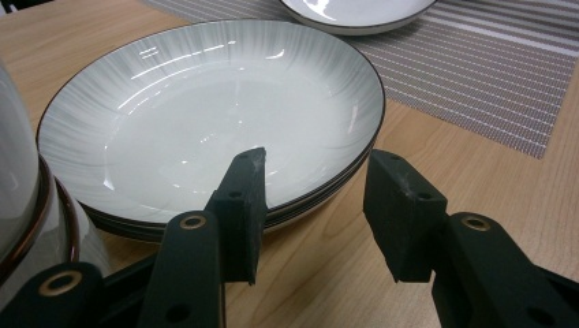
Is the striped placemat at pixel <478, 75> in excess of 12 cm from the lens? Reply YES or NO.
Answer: YES
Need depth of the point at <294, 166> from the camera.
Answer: 15.9 cm
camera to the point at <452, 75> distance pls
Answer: 23.5 cm
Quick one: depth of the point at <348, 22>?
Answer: 29.4 cm
